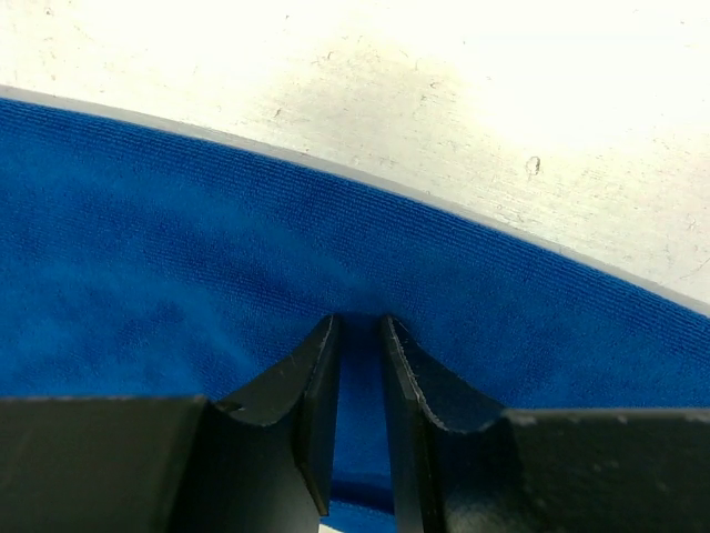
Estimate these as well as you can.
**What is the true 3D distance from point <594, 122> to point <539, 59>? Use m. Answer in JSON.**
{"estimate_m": 0.024}

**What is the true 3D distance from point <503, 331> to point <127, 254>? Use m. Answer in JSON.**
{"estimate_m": 0.136}

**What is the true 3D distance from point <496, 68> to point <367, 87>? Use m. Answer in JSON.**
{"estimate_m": 0.037}

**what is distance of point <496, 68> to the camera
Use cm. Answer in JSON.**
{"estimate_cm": 12.1}

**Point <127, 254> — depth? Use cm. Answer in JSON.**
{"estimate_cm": 15.7}

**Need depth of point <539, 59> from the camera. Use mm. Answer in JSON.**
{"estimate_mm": 119}

